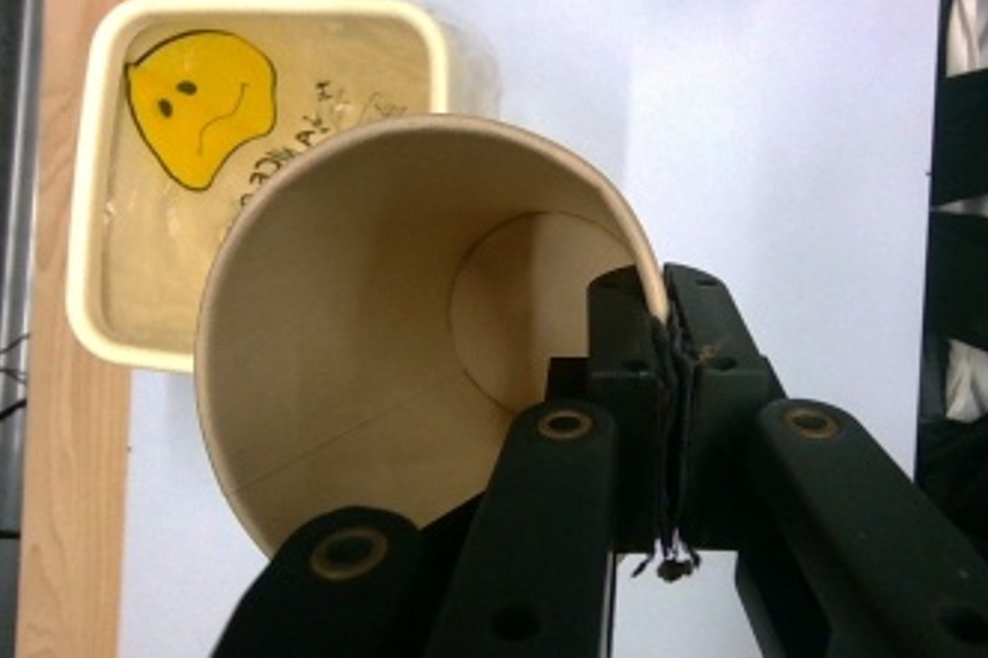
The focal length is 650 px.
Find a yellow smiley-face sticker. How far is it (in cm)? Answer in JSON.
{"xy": [200, 78], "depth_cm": 30.5}
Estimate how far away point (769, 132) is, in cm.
38.5
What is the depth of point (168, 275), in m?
0.311
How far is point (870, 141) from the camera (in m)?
0.378
